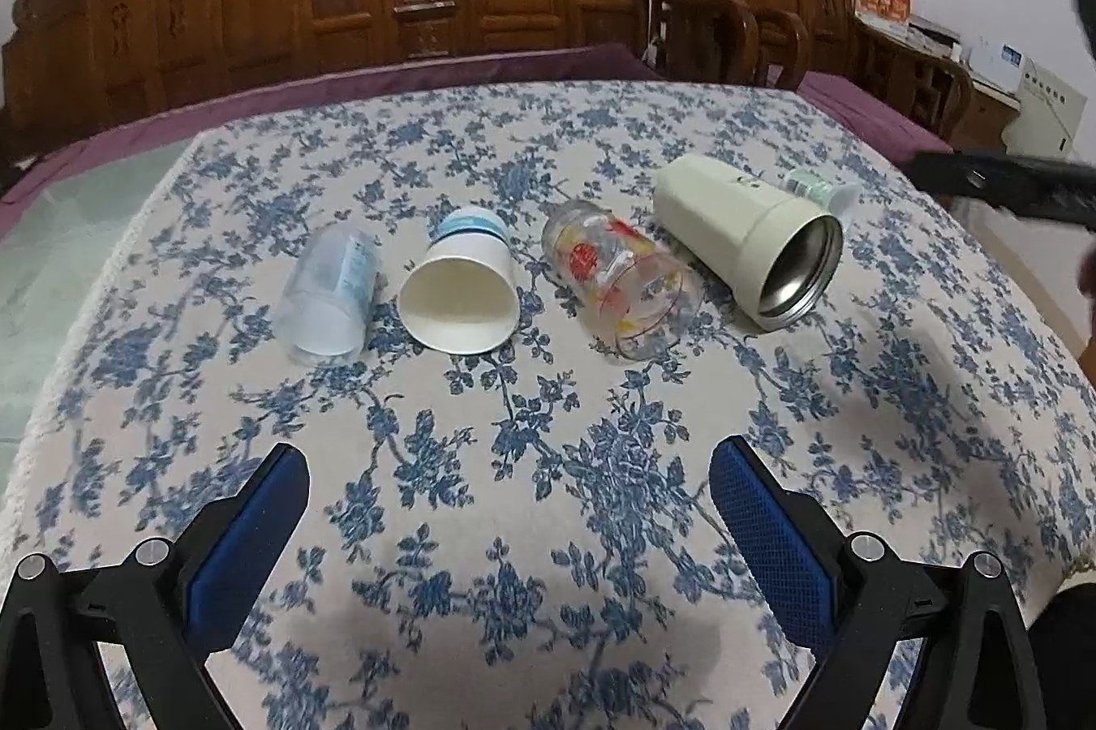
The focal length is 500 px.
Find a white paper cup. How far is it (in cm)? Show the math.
Position in the image: (455, 303)
Opposite edges: (425, 258), (519, 316)
Apparent size = sqrt((519 - 425)^2 + (316 - 258)^2) = 110 px
True size: about 6.3 cm
Distance from the camera = focal length * true size / apparent size = 500 * 6.3 / 110 = 28.6 cm
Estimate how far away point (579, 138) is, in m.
0.534
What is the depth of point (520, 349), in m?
0.309
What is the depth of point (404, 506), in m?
0.232
